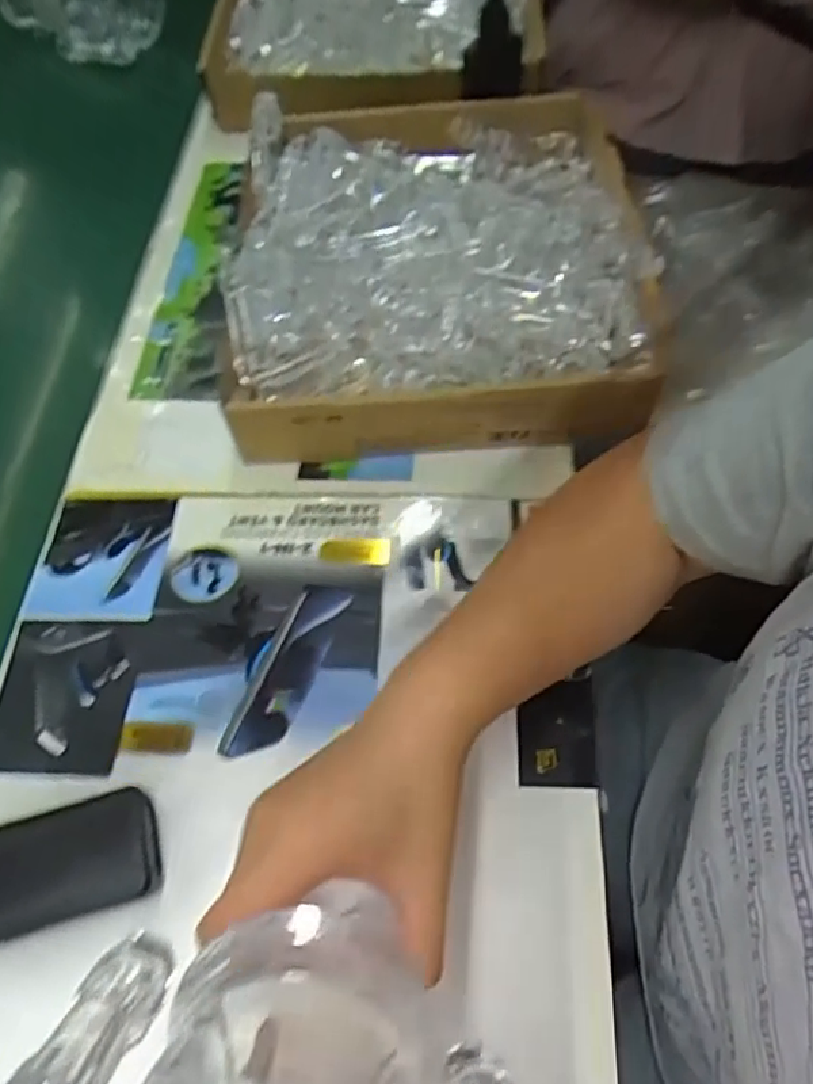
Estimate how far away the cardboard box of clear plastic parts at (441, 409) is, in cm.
57.1
